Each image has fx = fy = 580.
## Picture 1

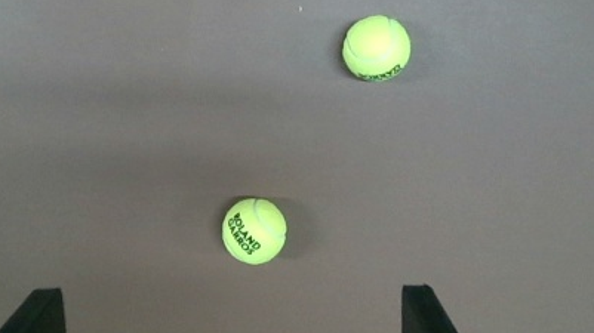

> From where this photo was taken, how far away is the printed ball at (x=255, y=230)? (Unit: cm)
58.9 cm
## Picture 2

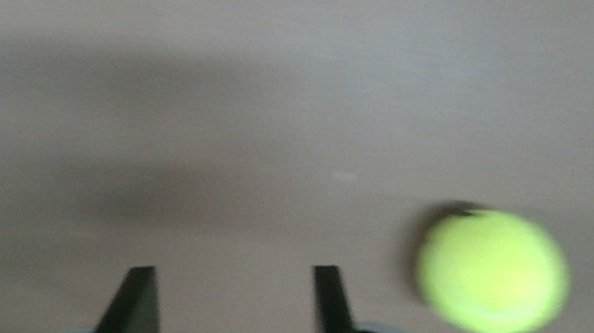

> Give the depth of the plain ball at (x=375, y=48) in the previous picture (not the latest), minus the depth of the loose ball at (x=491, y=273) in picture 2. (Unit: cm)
28.0 cm
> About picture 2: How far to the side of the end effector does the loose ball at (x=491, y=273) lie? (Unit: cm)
12.2 cm right
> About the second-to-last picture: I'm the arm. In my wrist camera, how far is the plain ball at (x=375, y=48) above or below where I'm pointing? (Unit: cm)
5.2 cm up
